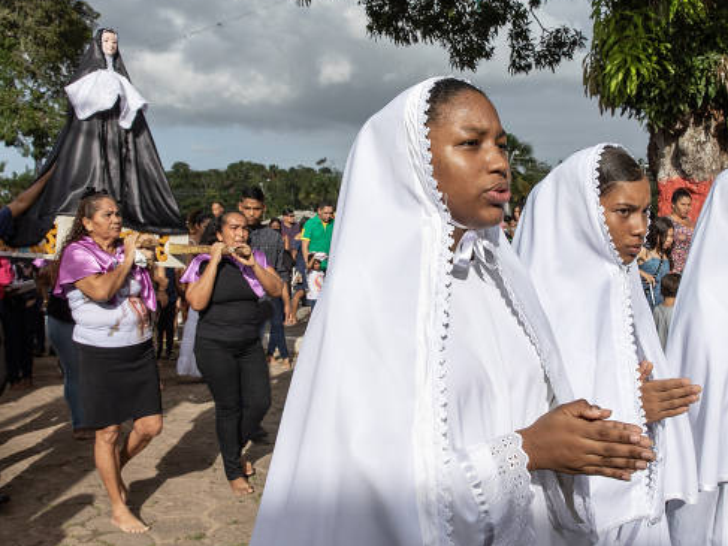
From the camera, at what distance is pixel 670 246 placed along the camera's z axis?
6.95 meters

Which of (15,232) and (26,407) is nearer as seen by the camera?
(15,232)

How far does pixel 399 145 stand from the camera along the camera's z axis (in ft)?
5.42

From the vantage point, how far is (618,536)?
256 centimetres

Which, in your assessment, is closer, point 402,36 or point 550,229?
point 550,229

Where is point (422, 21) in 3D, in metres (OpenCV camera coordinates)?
(1.22, -5.24, 14.49)

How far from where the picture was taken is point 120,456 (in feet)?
16.2

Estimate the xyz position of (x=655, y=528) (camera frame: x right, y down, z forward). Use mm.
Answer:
(1083, 949, 2575)

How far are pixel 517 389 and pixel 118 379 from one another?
3.61 m

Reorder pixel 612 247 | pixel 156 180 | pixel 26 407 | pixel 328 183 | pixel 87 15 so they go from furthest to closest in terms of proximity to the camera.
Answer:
pixel 328 183 → pixel 87 15 → pixel 26 407 → pixel 156 180 → pixel 612 247

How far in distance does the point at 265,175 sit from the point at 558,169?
75.1 metres

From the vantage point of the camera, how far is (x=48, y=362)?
438 inches

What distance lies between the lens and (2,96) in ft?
89.1

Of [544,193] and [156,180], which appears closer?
[544,193]

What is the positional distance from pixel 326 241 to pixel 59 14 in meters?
20.7

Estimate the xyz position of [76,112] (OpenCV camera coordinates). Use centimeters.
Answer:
(-223, -126, 578)

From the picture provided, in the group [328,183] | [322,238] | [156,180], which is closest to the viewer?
[156,180]

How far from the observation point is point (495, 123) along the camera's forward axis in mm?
1696

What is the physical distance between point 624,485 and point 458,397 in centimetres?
121

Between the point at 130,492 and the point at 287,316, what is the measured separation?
7727 millimetres

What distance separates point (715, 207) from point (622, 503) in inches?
61.3

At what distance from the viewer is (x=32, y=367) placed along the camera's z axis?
9.59 meters

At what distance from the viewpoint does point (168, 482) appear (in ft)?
18.5
